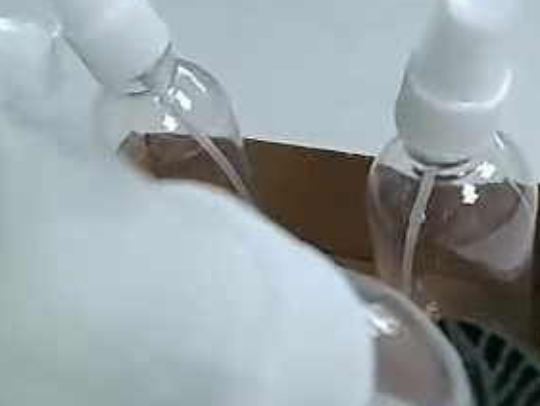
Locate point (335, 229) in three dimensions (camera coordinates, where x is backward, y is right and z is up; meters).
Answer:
(-0.287, 0.022, -0.009)

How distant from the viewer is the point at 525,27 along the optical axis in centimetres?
39.4

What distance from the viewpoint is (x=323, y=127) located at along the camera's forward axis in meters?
0.37

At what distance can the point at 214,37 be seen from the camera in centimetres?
42.2

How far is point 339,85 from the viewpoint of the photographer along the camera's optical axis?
0.39m

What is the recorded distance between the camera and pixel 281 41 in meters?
0.41

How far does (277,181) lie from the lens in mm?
281

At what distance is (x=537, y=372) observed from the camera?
4.32 inches

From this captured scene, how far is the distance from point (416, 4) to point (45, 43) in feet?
0.88

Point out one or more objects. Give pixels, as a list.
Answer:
- capped bottle (456, 147)

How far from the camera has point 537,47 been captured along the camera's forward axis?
0.38 meters

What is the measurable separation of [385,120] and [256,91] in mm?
62

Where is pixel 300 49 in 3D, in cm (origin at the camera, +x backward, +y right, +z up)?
(-40.6, 1.4, 7.2)

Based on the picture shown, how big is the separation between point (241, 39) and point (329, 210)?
0.16m
